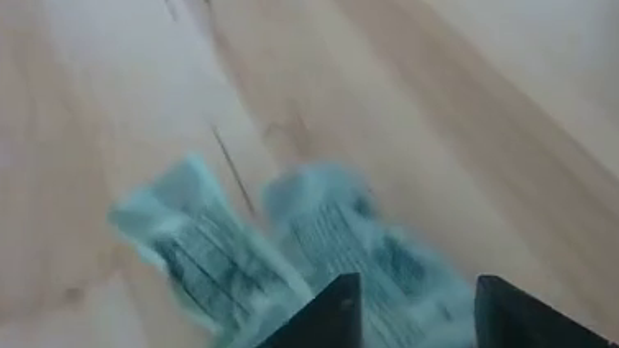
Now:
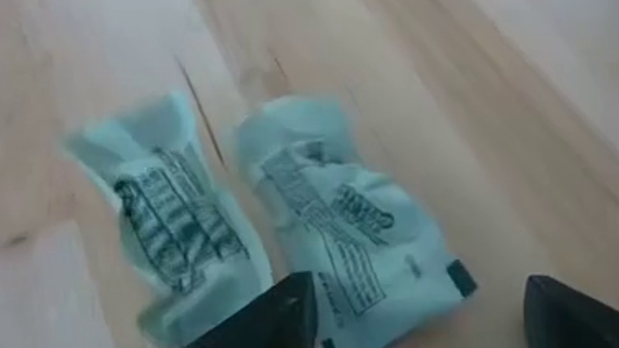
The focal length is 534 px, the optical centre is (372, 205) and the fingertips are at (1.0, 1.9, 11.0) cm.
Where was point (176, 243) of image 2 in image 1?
[219, 285]
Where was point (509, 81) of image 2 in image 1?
[515, 123]
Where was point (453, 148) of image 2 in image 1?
[468, 194]
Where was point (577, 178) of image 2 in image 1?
[584, 208]
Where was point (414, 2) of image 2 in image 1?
[422, 55]
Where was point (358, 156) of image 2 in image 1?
[379, 207]
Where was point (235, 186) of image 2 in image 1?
[265, 227]
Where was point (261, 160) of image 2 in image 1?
[287, 216]
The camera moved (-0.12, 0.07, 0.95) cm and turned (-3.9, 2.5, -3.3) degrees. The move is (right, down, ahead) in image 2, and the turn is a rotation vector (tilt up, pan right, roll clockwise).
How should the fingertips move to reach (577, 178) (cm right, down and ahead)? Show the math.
Match in image 1: (584, 208)
Lens distortion: small
Corrected for the turn = (584, 208) rotated by (3.9, -2.5, 3.3) degrees = (558, 183)
Disparity in x = 558 - 577 = -19 px
Pixels from centre = 558 - 372 = 186 px
Depth = (focal length * move right - pixels from centre * move ahead) / disparity = (534 * (-0.12) - 186 * 0.95) / (-19) = (-64.08 - 176.7) / (-19) = -240.78 / (-19) = 12.7 cm
Right of the camera = (x - centre x) * depth / focal length = (577 - 372) * 12.7 / 534 = 4.9 cm
Down from the camera = (y - centre y) * depth / focal length = (178 - 205) * 12.7 / 534 = -0.6 cm
Offset = (right, down, depth) - fingertips = (4.9, -0.6, 12.7) - (1.0, 1.9, 11.0) = (3.9, -2.5, 1.7) cm
Would closing now pinch that exact spot? no
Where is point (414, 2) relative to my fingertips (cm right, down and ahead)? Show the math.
Match in image 1: (422, 55)
Lens distortion: small, but the shift is too small to rely on once the turn is undone
Estimated depth: about 15.4 cm
Right of the camera = (x - centre x) * depth / focal length = (414 - 372) * 15.4 / 534 = 1.2 cm
Down from the camera = (y - centre y) * depth / focal length = (2 - 205) * 15.4 / 534 = -5.9 cm
Offset = (right, down, depth) - fingertips = (1.2, -5.9, 15.4) - (1.0, 1.9, 11.0) = (0.2, -7.8, 4.4) cm
Would closing now pinch that exact spot? no
